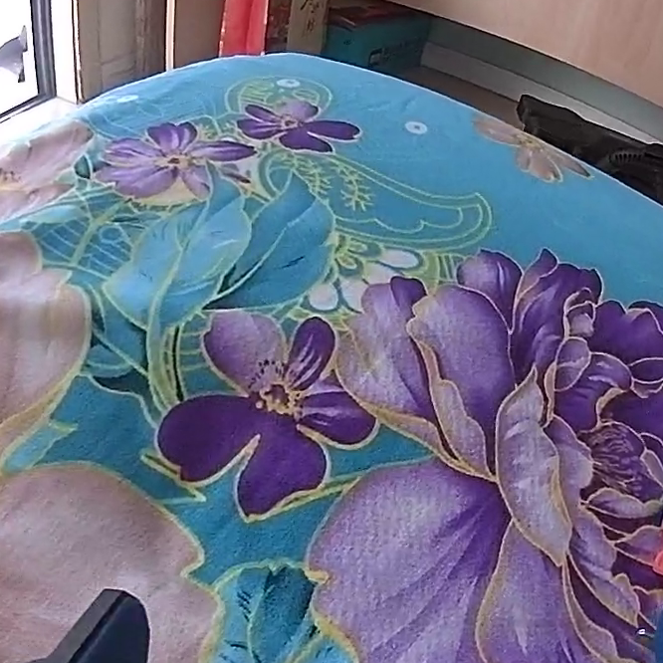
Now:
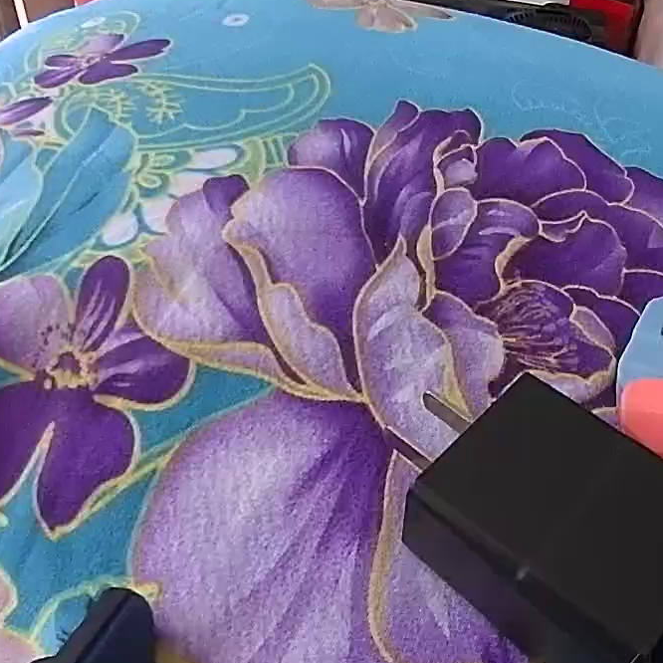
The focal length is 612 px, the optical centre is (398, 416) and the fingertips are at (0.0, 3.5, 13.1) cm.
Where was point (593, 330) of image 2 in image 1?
[655, 469]
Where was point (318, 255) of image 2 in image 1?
[475, 365]
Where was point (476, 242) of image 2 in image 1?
[585, 384]
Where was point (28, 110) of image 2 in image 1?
[233, 153]
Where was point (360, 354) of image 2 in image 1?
[498, 448]
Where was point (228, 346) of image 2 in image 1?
[406, 417]
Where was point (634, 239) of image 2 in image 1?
out of view
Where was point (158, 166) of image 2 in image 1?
[354, 251]
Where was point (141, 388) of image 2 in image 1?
[336, 430]
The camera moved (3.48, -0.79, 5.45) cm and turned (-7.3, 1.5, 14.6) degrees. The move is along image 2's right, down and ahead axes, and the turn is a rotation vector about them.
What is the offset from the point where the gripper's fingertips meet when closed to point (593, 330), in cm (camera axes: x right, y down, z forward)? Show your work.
In image 1: (655, 469)
Lens distortion: too large to triangulate
Depth by eye ~ 15.8 cm
Right of the camera ~ 5.3 cm
Down from the camera ~ -2.3 cm
From the fingertips = (right, down, depth) - fingertips = (5.3, -2.3, 15.8) - (0.0, 3.5, 13.1) = (5.3, -5.8, 2.7) cm
Would the fingertips close on that exact spot? no
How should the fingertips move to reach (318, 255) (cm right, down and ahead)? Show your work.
In image 1: (475, 365)
Lens distortion: small
Without the rotation = (475, 365) rotated by (7.3, -1.5, -14.6) degrees = (435, 270)
Shift in x = 435 - 318 = 117 px
Pixels from centre = 435 - 398 = 37 px
Depth = (focal length * move right - pixels from centre * move ahead) / shift = (612 * 3.48 - 37 * 5.45) / 117 = (2129.76 - 201.65) / 117 = 1928.11 / 117 = 16.5 cm
Right of the camera ~ -2.2 cm
Down from the camera ~ -4.5 cm
From the fingertips = (right, down, depth) - fingertips = (-2.2, -4.5, 16.5) - (0.0, 3.5, 13.1) = (-2.2, -8.0, 3.4) cm
Would the fingertips close on that exact spot? no
